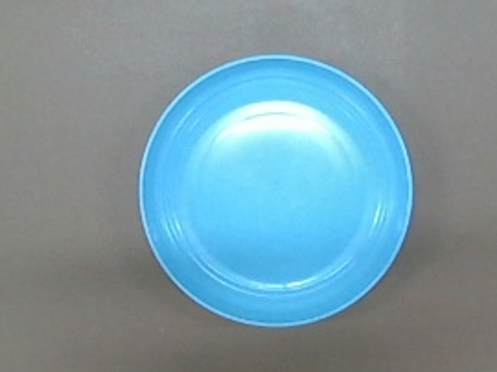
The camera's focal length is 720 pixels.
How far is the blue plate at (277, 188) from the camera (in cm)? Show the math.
Physical size ≈ 19.7 cm
Opposite edges: (140, 190), (411, 190)
Size in pixels = 411 - 140 = 271 px
Distance = focal length * physical size / size in pixels = 720 * 19.7 / 271 = 52.3 cm
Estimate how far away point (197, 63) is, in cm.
52.4
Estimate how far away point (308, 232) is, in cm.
54.5
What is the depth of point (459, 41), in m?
0.520
